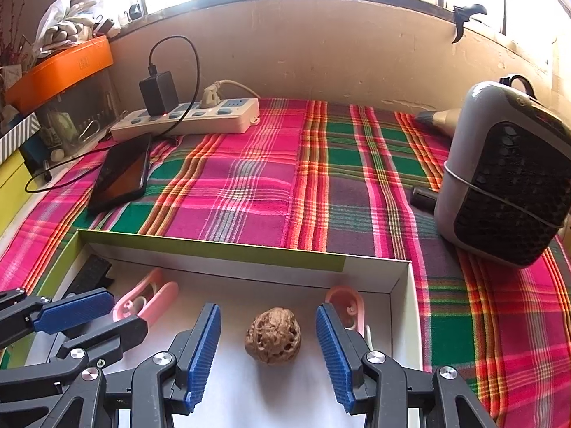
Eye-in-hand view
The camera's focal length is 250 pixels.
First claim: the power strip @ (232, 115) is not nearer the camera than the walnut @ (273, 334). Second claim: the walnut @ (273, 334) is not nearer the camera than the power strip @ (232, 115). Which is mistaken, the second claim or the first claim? The second claim.
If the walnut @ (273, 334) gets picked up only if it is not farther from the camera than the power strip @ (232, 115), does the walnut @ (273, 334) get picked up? Yes.
